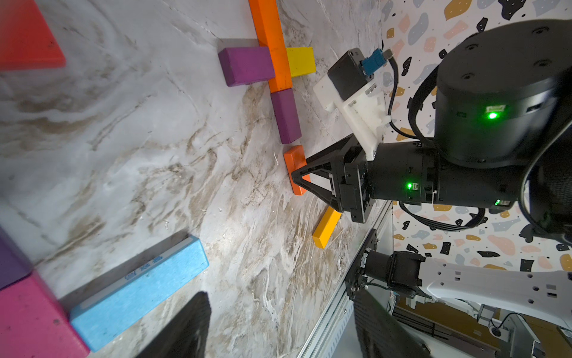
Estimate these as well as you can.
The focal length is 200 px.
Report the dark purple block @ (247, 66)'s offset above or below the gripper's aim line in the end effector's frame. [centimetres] 9.7 up
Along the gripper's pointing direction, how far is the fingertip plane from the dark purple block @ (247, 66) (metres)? 0.167
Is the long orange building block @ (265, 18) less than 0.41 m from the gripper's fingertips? yep
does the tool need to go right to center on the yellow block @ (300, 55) yep
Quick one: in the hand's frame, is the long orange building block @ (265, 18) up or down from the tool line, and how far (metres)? 0.141 up
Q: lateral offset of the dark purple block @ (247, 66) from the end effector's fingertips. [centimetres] 3.5 left
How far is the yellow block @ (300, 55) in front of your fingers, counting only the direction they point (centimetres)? 24.3
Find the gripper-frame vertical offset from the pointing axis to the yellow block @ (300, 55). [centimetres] 11.2 up
